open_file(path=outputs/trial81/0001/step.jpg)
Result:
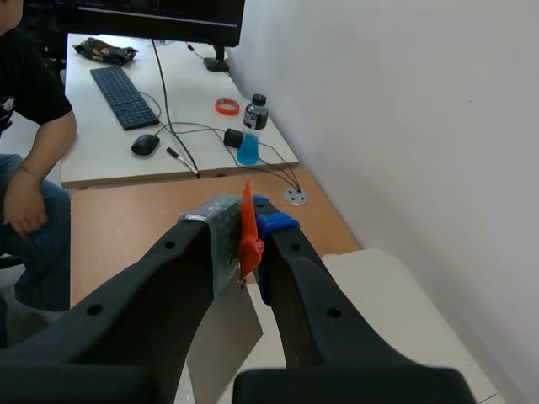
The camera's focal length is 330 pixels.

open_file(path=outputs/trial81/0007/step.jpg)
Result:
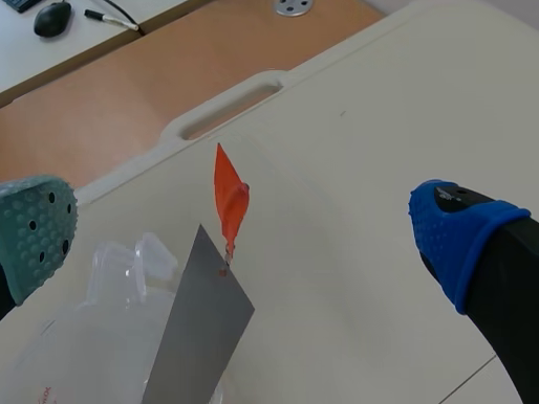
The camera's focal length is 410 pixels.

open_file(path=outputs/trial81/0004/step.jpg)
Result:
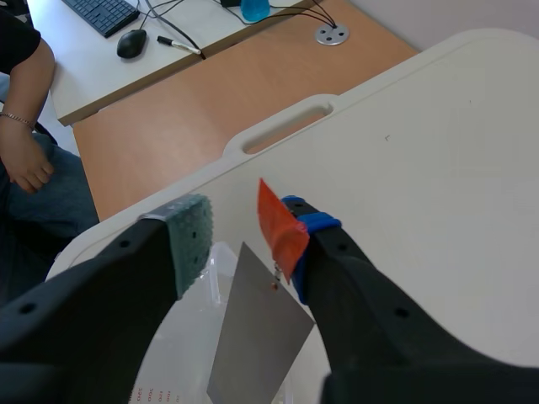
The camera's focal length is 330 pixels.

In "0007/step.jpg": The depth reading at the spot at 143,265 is 29.6 cm.
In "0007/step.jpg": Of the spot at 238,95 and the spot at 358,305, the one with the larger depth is the spot at 238,95.
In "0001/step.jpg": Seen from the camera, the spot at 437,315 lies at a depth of 53.3 cm.
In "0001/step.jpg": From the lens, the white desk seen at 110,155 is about 93.3 cm away.
